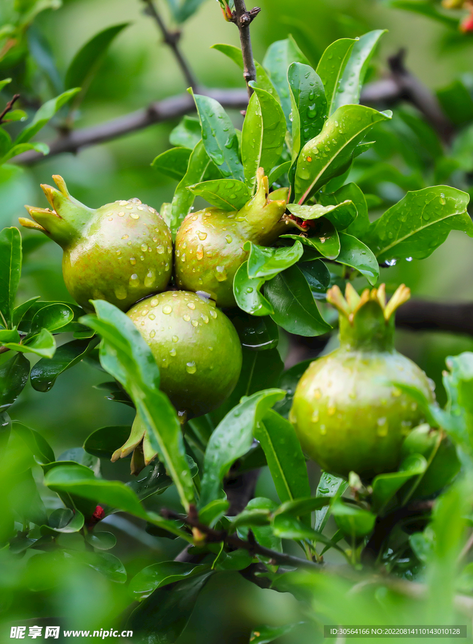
Operator: The unripe pomegranate @ [359, 390] — how wide is it in reality?
Robot: Approximately 1.8 inches
Operator: how long the green leaf @ [143, 389] is?
Robot: Approximately 2.8 inches
Operator: Tell me how long the unripe pomegranate @ [359, 390] is, end to end.
Robot: Approximately 2.5 inches
Operator: What's the distance to the green leaf @ [143, 389] from the camera position?
Robot: Approximately 9.8 inches
